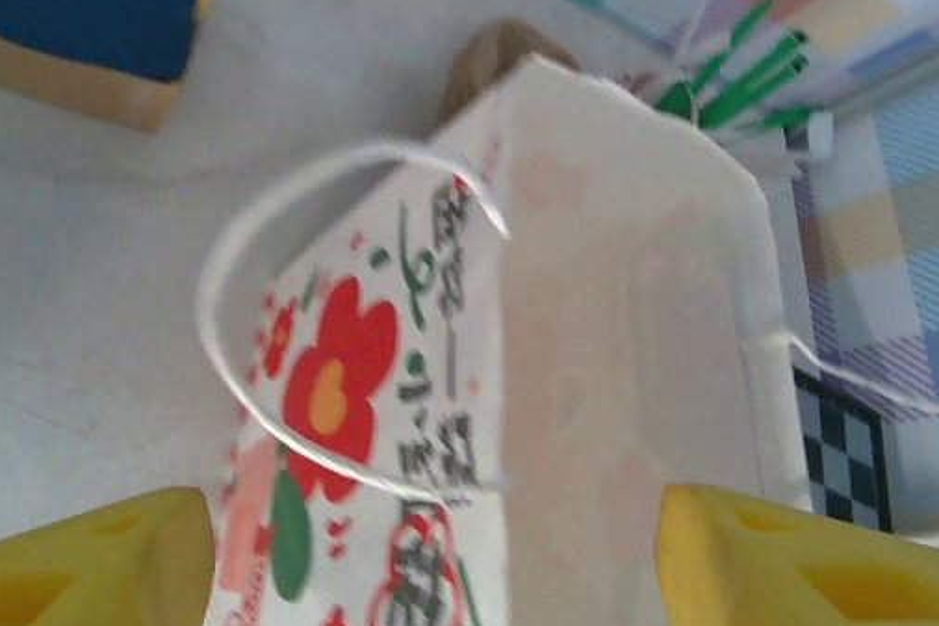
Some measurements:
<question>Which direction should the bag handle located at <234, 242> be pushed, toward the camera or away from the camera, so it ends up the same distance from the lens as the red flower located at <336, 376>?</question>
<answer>toward the camera</answer>
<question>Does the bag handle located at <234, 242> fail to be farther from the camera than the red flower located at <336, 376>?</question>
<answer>no</answer>
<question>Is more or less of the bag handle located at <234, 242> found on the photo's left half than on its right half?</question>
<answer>more</answer>
